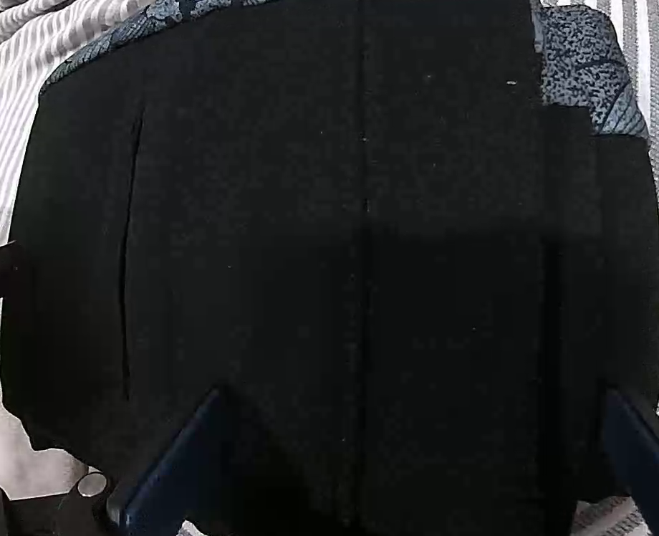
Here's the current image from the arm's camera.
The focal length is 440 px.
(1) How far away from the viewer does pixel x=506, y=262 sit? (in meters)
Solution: approx. 0.088 m
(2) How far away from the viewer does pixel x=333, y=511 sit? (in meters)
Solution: approx. 0.096 m
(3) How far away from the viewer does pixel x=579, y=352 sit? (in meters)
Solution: approx. 0.087 m
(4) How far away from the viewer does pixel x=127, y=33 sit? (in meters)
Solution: approx. 0.136 m
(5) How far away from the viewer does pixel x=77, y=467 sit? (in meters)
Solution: approx. 0.216 m
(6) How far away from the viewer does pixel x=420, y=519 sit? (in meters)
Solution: approx. 0.089 m
